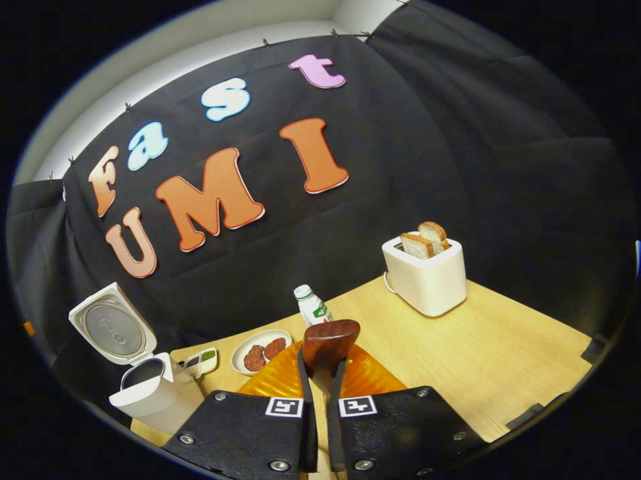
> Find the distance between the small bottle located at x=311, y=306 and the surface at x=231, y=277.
approx. 41.2 cm
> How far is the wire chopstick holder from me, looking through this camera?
not found
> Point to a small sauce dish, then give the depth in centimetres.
x=199, y=362, 52.5 cm
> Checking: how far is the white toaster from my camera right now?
approx. 36.2 cm
